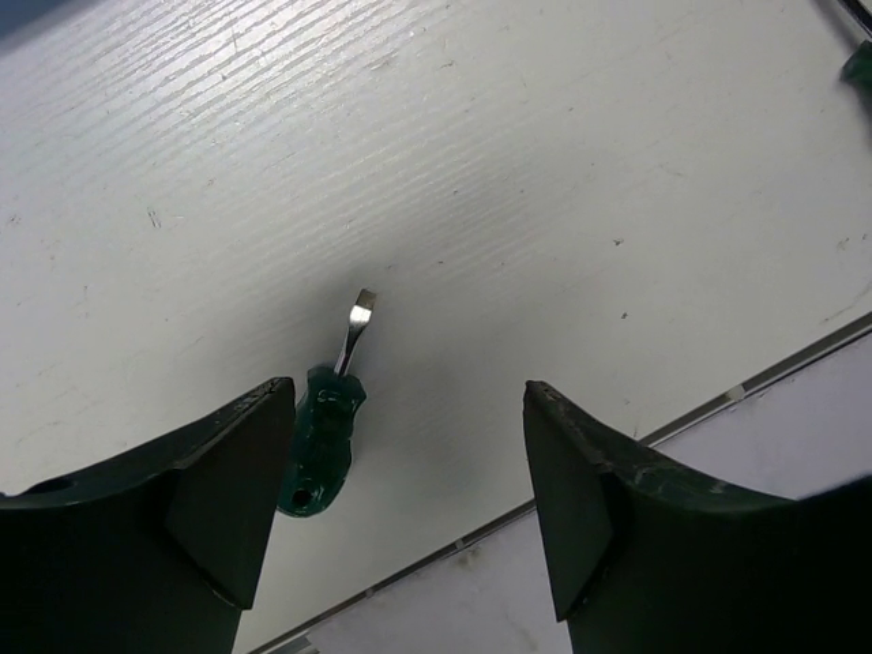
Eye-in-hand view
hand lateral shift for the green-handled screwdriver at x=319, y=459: left by 3.7 cm
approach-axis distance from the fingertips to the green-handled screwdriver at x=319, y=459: 1.3 cm
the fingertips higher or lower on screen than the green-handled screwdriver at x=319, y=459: higher
